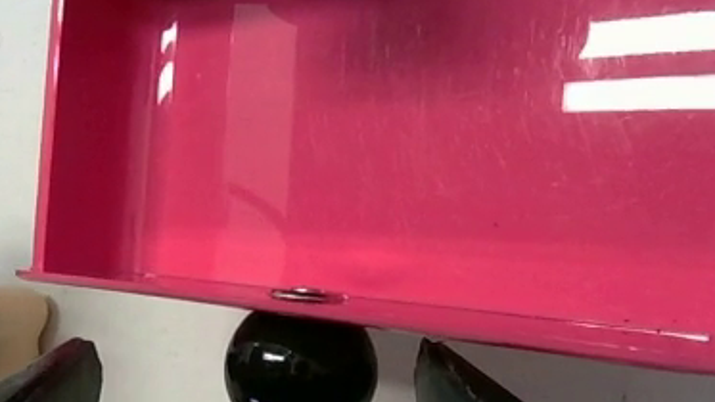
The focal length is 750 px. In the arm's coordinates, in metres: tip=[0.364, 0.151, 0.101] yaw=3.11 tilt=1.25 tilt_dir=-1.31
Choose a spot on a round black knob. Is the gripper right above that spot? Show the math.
Round black knob: pixel (299, 376)
Spot straight below the gripper: (256, 360)
Gap right in the picture ≈ 0.012 m
Gap up in the picture ≈ -0.004 m
Picture right, in the arm's axes = (cos(yaw), sin(yaw)) = (cos(3.11), sin(3.11)) = (-1.000, 0.032)
Picture up, in the arm's axes = (-sin(yaw), cos(yaw)) = (-0.032, -1.000)
Move = gap right * picture right + gap up * picture up = 0.012 * (-1.000, 0.032) + (-0.004) * (-0.032, -1.000) = (-0.012, 0.004) m
New position = tip + move = (0.364, 0.151) + (-0.012, 0.004) = (0.352, 0.155) m
Length of the move = sqrt((-0.012)^2 + 0.004^2) = 0.013 m
Lined up (within 0.02 m)? 0.013 < 0.02, so yes
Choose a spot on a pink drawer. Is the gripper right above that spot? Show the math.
Pink drawer: pixel (441, 56)
Spot straight below the gripper: (256, 360)
Gap right in the picture ≈ 0.037 m
Gap up in the picture ≈ 0.061 m
Picture right, in the arm's axes = (cos(yaw), sin(yaw)) = (cos(3.11), sin(3.11)) = (-1.000, 0.032)
Picture up, in the arm's axes = (-sin(yaw), cos(yaw)) = (-0.032, -1.000)
Move = gap right * picture right + gap up * picture up = 0.037 * (-1.000, 0.032) + 0.061 * (-0.032, -1.000) = (-0.039, -0.060) m
New position = tip + move = (0.364, 0.151) + (-0.039, -0.060) = (0.325, 0.091) m
Length of the move = sqrt((-0.039)^2 + (-0.060)^2) = 0.072 m
Lined up (within 0.02 m)? 0.072 >= 0.02, so no
